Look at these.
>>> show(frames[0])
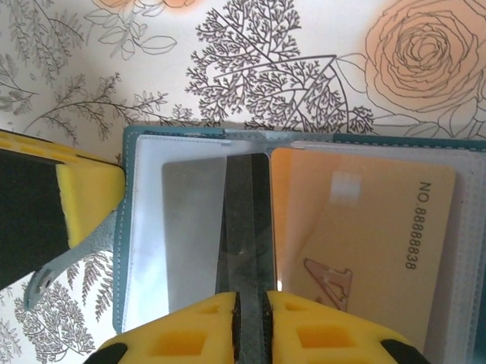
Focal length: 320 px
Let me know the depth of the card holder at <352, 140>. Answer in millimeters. Depth: 110 mm.
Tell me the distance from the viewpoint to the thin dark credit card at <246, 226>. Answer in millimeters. 112 mm, roughly.
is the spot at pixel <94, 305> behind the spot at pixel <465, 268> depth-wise Yes
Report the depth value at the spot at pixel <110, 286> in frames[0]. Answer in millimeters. About 169 mm.
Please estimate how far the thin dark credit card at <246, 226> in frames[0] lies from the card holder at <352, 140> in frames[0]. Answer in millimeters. My estimate is 48 mm.
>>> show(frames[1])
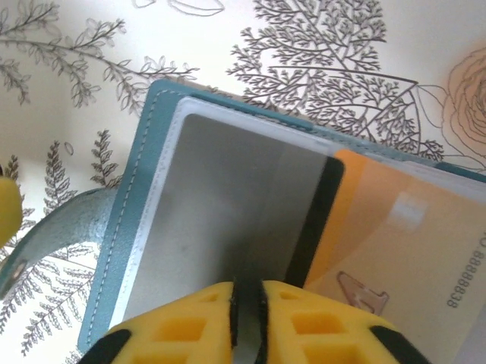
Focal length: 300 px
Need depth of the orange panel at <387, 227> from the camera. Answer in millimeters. 85 mm.
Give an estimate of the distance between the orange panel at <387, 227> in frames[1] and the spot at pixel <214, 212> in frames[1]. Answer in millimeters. Around 53 mm.
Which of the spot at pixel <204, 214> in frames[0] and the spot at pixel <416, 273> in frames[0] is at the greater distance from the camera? The spot at pixel <204, 214> in frames[0] is deeper.
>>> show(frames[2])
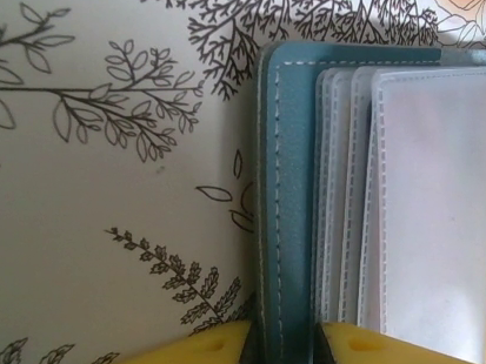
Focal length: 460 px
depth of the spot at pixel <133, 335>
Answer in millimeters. The camera is 79 mm from the spot at pixel <133, 335>.
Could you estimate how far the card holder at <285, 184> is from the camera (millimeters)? 84 mm, roughly.
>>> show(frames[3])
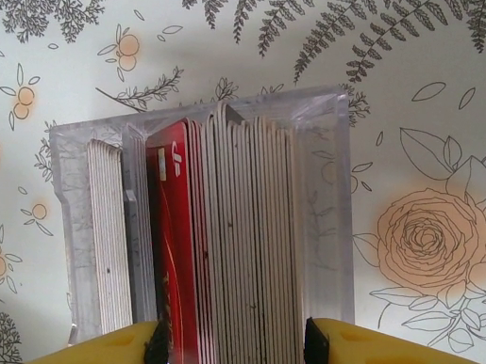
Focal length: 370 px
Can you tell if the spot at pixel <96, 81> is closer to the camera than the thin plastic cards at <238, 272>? No
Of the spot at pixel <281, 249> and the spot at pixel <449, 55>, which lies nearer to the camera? It's the spot at pixel <281, 249>.
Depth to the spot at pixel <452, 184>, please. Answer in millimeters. Roughly 143 mm from the viewpoint.
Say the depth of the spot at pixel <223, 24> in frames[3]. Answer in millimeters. The depth is 160 mm.
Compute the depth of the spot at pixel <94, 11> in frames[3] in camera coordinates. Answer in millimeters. I'd estimate 173 mm.
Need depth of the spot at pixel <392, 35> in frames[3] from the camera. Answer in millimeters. It's about 146 mm away.
